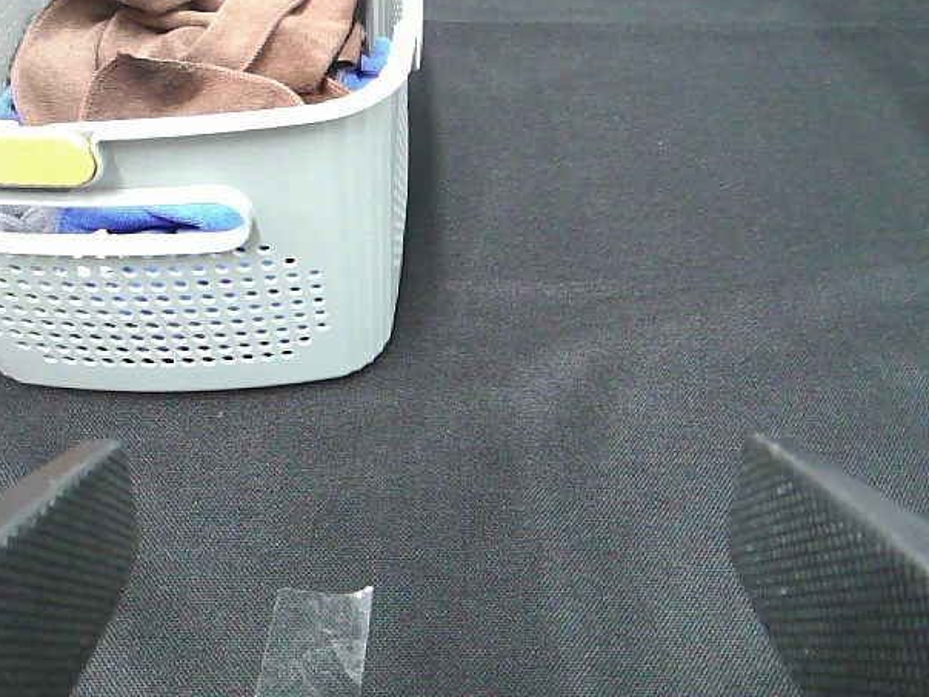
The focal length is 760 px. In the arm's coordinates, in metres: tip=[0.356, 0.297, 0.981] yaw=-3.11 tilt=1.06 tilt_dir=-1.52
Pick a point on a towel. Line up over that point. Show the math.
Towel: at (191, 36)
Going straight down, the gripper lands: below the image
Gap right in the image ≈ -0.157 m
Gap up in the image ≈ 0.389 m
Image right, in the arm's axes = (cos(yaw), sin(yaw)) = (cos(-3.11), sin(-3.11)) = (-1.000, -0.032)
Image up, in the arm's axes = (-sin(yaw), cos(yaw)) = (0.032, -1.000)
Move = gap right × image right + gap up × image up = -0.157 × (-1.000, -0.032) + 0.389 × (0.032, -1.000) = (0.169, -0.384) m
Goal = tip + move = (0.356, 0.297) + (0.169, -0.384) = (0.525, -0.087) m
Distance to move = √(0.169² + (-0.384)²) = 0.420 m
Lined up before moving (within 0.02 m)? 0.420 ≥ 0.02, so no
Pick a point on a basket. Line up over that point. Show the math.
Basket: at (254, 268)
Going straight down, the gripper lands: below the image
Gap right in the image ≈ -0.082 m
Gap up in the image ≈ 0.178 m
Image right, in the arm's axes = (cos(yaw), sin(yaw)) = (cos(-3.11), sin(-3.11)) = (-1.000, -0.032)
Image up, in the arm's axes = (-sin(yaw), cos(yaw)) = (0.032, -1.000)
Move = gap right × image right + gap up × image up = -0.082 × (-1.000, -0.032) + 0.178 × (0.032, -1.000) = (0.088, -0.175) m
Goal = tip + move = (0.356, 0.297) + (0.088, -0.175) = (0.444, 0.122) m
Distance to move = √(0.088² + (-0.175)²) = 0.196 m
Lined up before moving (within 0.02 m)? 0.196 ≥ 0.02, so no
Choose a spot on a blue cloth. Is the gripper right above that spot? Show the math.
Blue cloth: at (176, 214)
Going straight down, the gripper lands: below the image
Gap right in the image ≈ -0.114 m
Gap up in the image ≈ 0.189 m
Image right, in the arm's axes = (cos(yaw), sin(yaw)) = (cos(-3.11), sin(-3.11)) = (-1.000, -0.032)
Image up, in the arm's axes = (-sin(yaw), cos(yaw)) = (0.032, -1.000)
Move = gap right × image right + gap up × image up = -0.114 × (-1.000, -0.032) + 0.189 × (0.032, -1.000) = (0.120, -0.185) m
Goal = tip + move = (0.356, 0.297) + (0.120, -0.185) = (0.476, 0.112) m
Distance to move = √(0.120² + (-0.185)²) = 0.221 m
Lined up (within 0.02 m)? 0.221 ≥ 0.02, so no
